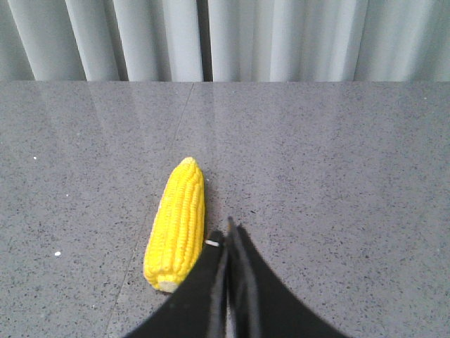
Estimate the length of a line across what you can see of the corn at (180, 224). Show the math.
Physical size ≈ 4.9 cm
Edge pixels: (155, 218), (203, 231)
Apparent size = √((203 - 155)² + (231 - 218)²) = 50 px
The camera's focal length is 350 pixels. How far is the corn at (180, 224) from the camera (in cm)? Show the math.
Depth = focal length × physical size / apparent size = 350 × 4.9 / 50 = 34.3 cm
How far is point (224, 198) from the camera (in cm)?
42.0
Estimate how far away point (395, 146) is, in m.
0.492
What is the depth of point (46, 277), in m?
0.340
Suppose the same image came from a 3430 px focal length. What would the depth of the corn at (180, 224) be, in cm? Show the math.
Depth = focal length × physical size / apparent size = 3430 × 4.9 / 50 = 336.1 cm
